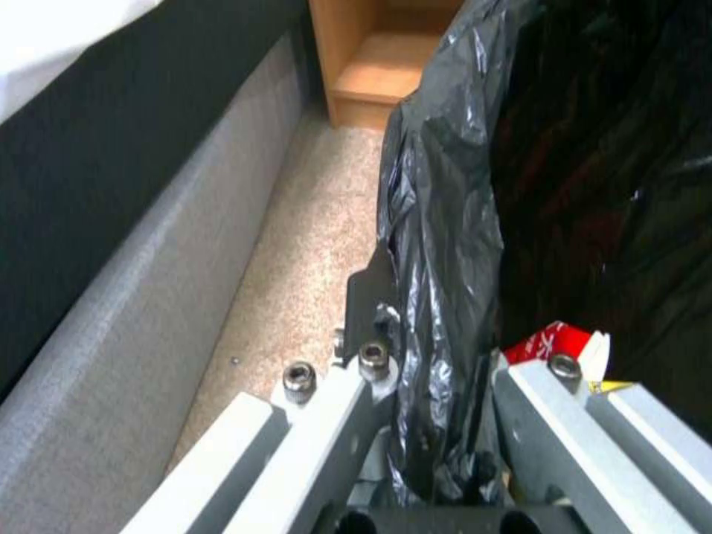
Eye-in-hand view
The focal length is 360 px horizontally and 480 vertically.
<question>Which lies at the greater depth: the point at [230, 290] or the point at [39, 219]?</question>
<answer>point at [230, 290]</answer>
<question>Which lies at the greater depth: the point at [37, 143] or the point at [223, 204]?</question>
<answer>point at [223, 204]</answer>
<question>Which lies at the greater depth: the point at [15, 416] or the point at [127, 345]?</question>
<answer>point at [127, 345]</answer>
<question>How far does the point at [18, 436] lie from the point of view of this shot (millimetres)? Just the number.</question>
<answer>281</answer>
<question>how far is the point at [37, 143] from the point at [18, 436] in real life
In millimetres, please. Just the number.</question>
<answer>173</answer>
